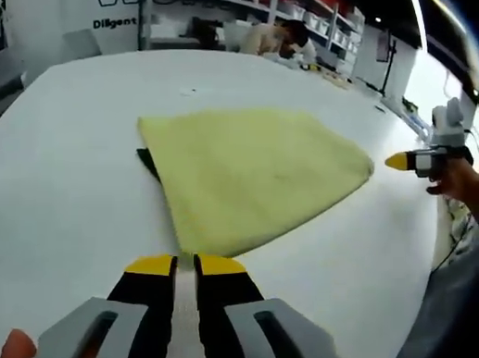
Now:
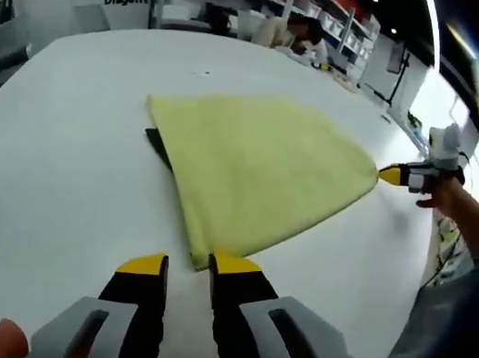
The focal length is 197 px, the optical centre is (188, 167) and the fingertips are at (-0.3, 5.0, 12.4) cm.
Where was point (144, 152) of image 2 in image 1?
[135, 170]
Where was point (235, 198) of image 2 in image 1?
[222, 204]
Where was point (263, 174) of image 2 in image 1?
[250, 180]
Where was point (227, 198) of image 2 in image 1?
[214, 205]
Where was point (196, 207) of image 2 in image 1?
[186, 216]
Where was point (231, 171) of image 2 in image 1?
[217, 181]
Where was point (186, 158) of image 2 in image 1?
[175, 173]
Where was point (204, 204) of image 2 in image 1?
[192, 212]
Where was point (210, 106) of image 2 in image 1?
[197, 122]
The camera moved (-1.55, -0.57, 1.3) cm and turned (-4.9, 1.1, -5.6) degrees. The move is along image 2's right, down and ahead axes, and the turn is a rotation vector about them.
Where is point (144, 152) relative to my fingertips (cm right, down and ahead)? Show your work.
Match in image 1: (135, 170)
Lens distortion: small
Corrected for the turn = (135, 170) rotated by (4.9, -1.1, 5.6) degrees = (132, 148)
Shift in x = 132 - 144 = -12 px
Pixels from centre = 132 - 188 = -56 px
Depth = (focal length * move right - pixels from centre * move ahead) / shift = (197 * (-1.55) - (-56) * 1.3) / (-12) = (-305.35 - (-72.8)) / (-12) = -232.55 / (-12) = 19.4 cm
Right of the camera = (x - centre x) * depth / focal length = (144 - 188) * 19.4 / 197 = -4.3 cm
Down from the camera = (y - centre y) * depth / focal length = (152 - 167) * 19.4 / 197 = -1.5 cm
From the fingertips = (right, down, depth) - fingertips = (-4.3, -1.5, 19.4) - (-0.3, 5.0, 12.4) = (-4.0, -6.5, 7.0) cm
Between the fingers? no
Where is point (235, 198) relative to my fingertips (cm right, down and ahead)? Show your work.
Match in image 1: (222, 204)
Lens distortion: small
Corrected for the turn = (222, 204) rotated by (4.9, -1.1, 5.6) degrees = (215, 190)
Shift in x = 215 - 235 = -20 px
Pixels from centre = 215 - 188 = 27 px
Depth = (focal length * move right - pixels from centre * move ahead) / shift = (197 * (-1.55) - 27 * 1.3) / (-20) = (-305.35 - 35.1) / (-20) = -340.45 / (-20) = 17.0 cm
Right of the camera ~ 4.2 cm
Down from the camera ~ 2.8 cm
From the fingertips = (right, down, depth) - fingertips = (4.2, 2.8, 17.0) - (-0.3, 5.0, 12.4) = (4.5, -2.2, 4.6) cm
Between the fingers? no
